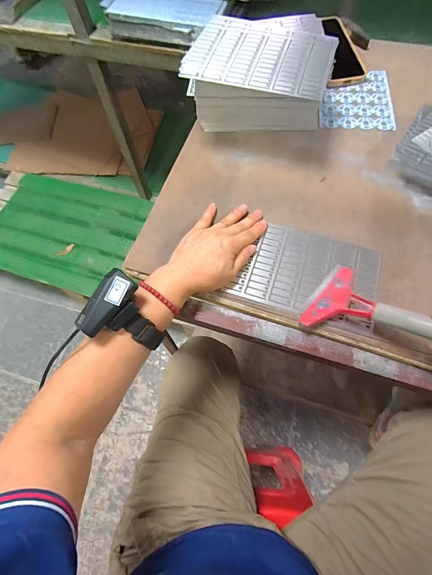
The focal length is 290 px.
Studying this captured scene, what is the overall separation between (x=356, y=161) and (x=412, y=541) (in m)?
0.51

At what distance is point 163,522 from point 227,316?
0.30 meters

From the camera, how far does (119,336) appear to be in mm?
305

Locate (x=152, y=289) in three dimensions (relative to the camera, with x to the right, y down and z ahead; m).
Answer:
(-0.072, 0.002, 0.331)

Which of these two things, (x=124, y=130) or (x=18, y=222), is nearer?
(x=124, y=130)

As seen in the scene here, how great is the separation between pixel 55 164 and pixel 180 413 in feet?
5.08

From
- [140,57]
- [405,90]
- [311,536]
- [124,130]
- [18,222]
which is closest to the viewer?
[311,536]

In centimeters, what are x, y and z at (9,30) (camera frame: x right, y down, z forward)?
(-55.3, -68.9, 77.8)

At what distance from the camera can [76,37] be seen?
74.5 cm

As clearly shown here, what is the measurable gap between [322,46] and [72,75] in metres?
2.17

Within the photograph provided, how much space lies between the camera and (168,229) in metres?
0.42

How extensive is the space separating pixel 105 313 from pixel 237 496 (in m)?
0.37

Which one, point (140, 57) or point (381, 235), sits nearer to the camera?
point (381, 235)

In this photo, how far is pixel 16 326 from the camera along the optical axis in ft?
4.04

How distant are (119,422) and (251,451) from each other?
469 mm

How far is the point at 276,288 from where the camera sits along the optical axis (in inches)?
15.00

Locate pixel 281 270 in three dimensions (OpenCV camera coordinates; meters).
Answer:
(0.088, -0.022, 0.391)

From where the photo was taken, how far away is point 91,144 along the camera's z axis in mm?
1612

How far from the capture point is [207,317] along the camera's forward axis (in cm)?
38.3

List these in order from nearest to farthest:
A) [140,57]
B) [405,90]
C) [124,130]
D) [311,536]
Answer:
[311,536], [405,90], [140,57], [124,130]

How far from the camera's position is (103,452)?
0.99 m

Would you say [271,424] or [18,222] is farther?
[18,222]

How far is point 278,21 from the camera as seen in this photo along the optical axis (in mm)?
461
